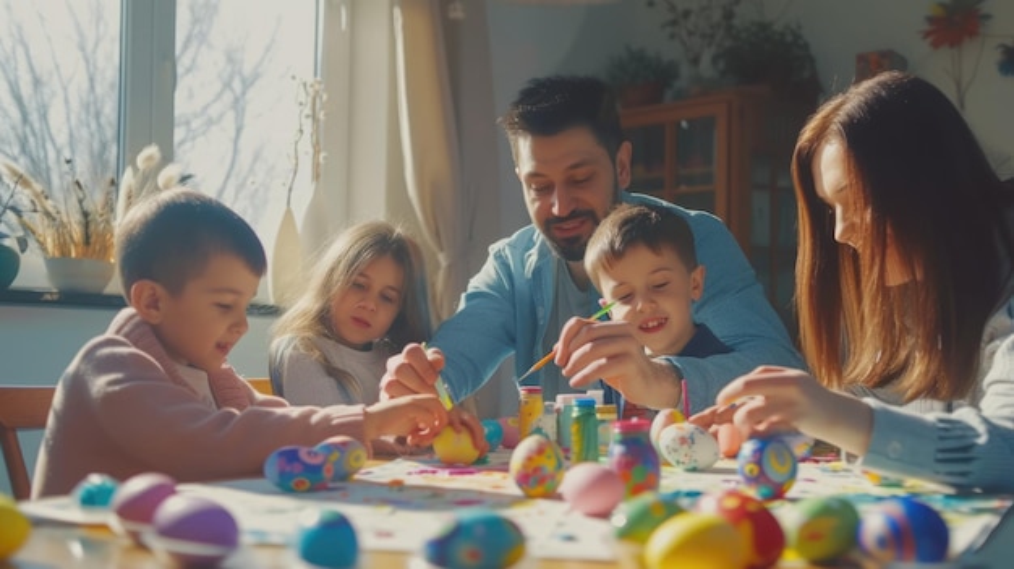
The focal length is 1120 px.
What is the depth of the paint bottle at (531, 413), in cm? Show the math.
Edges: (528, 386), (525, 438)
Physical size ≈ 6.8 cm
Apparent size = √((528 − 525)² + (438 − 386)²) = 52 px
Distance from the camera = focal length × physical size ÷ apparent size = 1120 × 6.8 ÷ 52 = 146.5 cm
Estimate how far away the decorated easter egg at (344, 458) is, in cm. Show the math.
Edges: (330, 437), (350, 479)
Physical size ≈ 4.5 cm
Apparent size = √((350 − 330)² + (479 − 437)²) = 47 px
Distance from the camera = focal length × physical size ÷ apparent size = 1120 × 4.5 ÷ 47 = 107.2 cm
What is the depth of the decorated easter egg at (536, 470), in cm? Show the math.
Edges: (536, 434), (536, 497)
Physical size ≈ 5.7 cm
Apparent size = 497 − 434 = 63 px
Distance from the camera = focal length × physical size ÷ apparent size = 1120 × 5.7 ÷ 63 = 101.3 cm
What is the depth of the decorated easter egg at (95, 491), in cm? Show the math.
Edges: (72, 491), (116, 491)
Physical size ≈ 3.4 cm
Apparent size = 116 − 72 = 44 px
Distance from the camera = focal length × physical size ÷ apparent size = 1120 × 3.4 ÷ 44 = 86.5 cm
